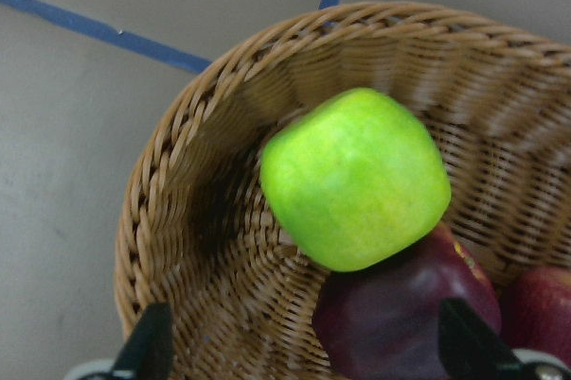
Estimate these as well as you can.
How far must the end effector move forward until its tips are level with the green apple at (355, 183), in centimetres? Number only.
2.3
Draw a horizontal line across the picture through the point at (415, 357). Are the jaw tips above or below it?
above
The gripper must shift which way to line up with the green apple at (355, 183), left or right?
right
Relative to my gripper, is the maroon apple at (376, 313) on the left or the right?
right
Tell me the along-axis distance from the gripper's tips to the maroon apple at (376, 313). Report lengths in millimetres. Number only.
30
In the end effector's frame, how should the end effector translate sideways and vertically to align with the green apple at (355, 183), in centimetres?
2.3 right and 4.3 up
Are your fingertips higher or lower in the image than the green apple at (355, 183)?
lower
